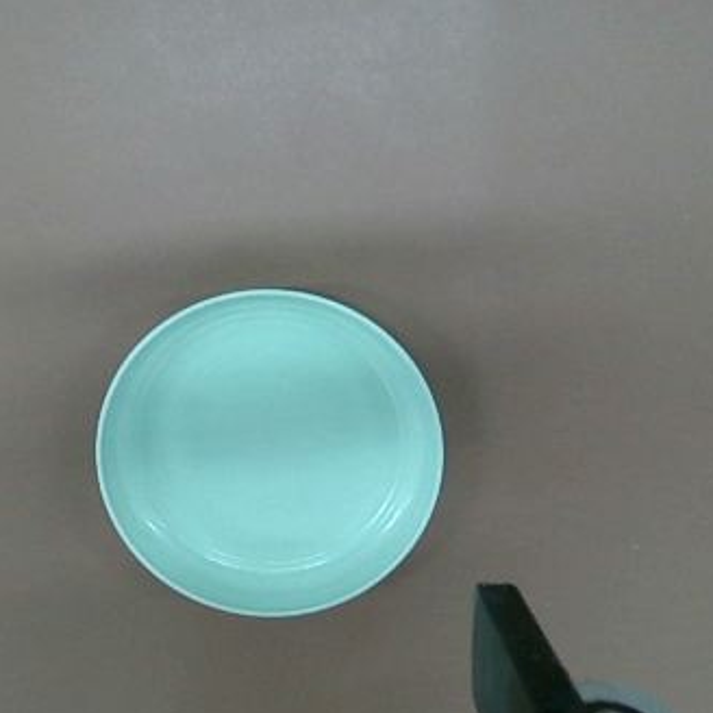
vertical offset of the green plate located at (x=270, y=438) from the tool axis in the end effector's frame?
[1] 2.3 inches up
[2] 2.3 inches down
2
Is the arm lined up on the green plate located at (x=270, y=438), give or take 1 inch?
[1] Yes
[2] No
2
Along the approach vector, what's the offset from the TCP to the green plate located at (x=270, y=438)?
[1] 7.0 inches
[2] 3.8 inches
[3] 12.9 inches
3
